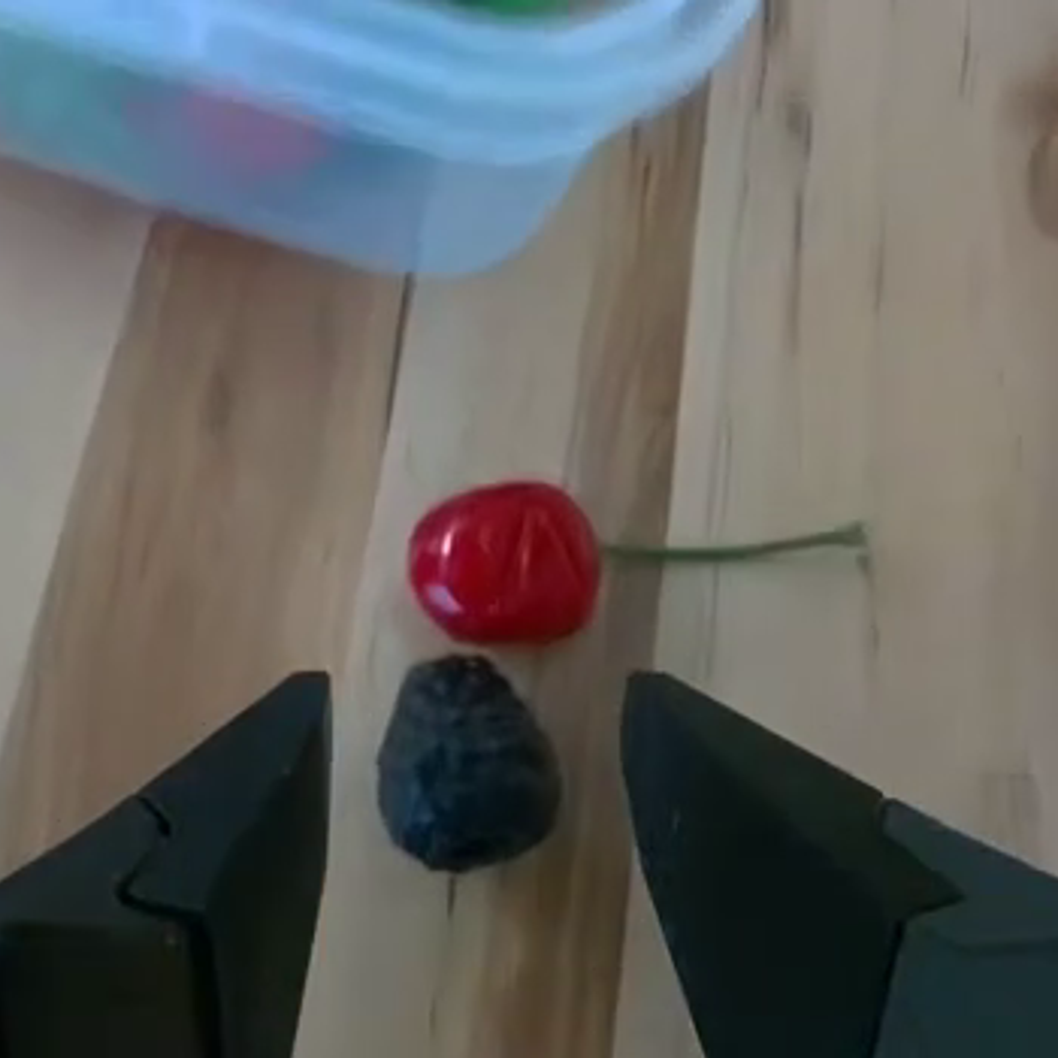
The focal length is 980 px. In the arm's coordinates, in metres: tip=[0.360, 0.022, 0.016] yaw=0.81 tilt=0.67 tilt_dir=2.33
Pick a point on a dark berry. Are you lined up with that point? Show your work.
Dark berry: at (467, 760)
Spot straight below the gripper: (485, 738)
Gap right in the picture ≈ -0.002 m
Gap up in the picture ≈ -0.002 m
Picture right, in the arm's axes = (cos(yaw), sin(yaw)) = (cos(0.81), sin(0.81)) = (0.689, 0.724)
Picture up, in the arm's axes = (-sin(yaw), cos(yaw)) = (-0.724, 0.689)
Move = gap right × picture right + gap up × picture up = -0.002 × (0.689, 0.724) + (-0.002) × (-0.724, 0.689) = (0.000, -0.003) m
New position = tip + move = (0.360, 0.022) + (0.000, -0.003) = (0.360, 0.019) m
Distance to move = √(0.000² + (-0.003)²) = 0.003 m
Lined up (within 0.02 m)? 0.003 < 0.02, so yes
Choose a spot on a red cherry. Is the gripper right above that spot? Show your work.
Red cherry: at (506, 566)
Spot straight below the gripper: (485, 738)
Gap right in the picture ≈ 0.003 m
Gap up in the picture ≈ 0.021 m
Picture right, in the arm's axes = (cos(yaw), sin(yaw)) = (cos(0.81), sin(0.81)) = (0.689, 0.724)
Picture up, in the arm's axes = (-sin(yaw), cos(yaw)) = (-0.724, 0.689)
Move = gap right × picture right + gap up × picture up = 0.003 × (0.689, 0.724) + 0.021 × (-0.724, 0.689) = (-0.013, 0.017) m
New position = tip + move = (0.360, 0.022) + (-0.013, 0.017) = (0.347, 0.039) m
Distance to move = √((-0.013)² + 0.017²) = 0.021 m
Lined up (within 0.02 m)? 0.021 ≥ 0.02, so no
